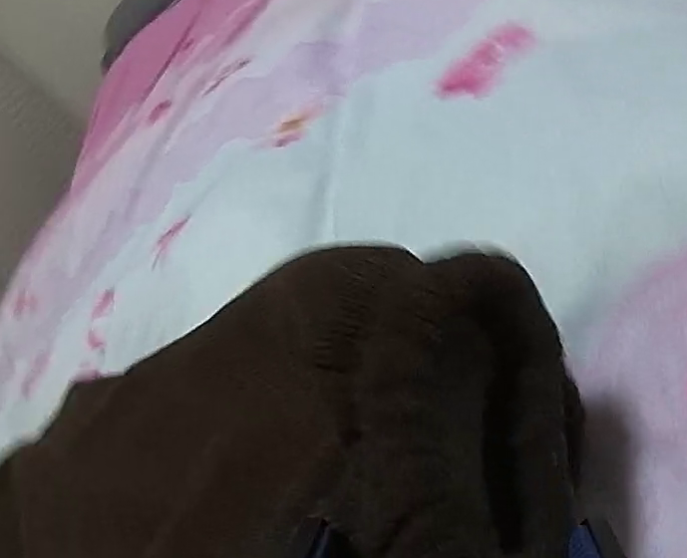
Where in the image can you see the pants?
[244,460]

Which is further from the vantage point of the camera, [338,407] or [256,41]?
[256,41]

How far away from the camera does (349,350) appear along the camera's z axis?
0.143 m

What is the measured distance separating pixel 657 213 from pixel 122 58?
1.801 meters

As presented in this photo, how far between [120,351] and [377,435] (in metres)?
0.332

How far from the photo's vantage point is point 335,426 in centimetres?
14.1

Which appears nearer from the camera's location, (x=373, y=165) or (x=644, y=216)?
(x=644, y=216)

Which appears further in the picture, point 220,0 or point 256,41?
point 220,0

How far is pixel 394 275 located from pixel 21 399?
560 millimetres

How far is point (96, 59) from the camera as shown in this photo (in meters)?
2.295

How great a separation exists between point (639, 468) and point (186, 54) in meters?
1.424

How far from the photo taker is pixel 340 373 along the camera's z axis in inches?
5.69

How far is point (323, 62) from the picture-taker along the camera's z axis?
1.601 feet

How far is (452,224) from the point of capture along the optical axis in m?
0.243

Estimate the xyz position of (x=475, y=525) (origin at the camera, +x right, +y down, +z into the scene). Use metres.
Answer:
(0.025, 0.048, 0.110)

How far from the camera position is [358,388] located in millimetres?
135

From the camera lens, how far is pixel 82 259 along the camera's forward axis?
73.5 centimetres

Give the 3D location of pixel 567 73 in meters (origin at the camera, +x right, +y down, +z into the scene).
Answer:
(0.095, -0.094, 0.250)
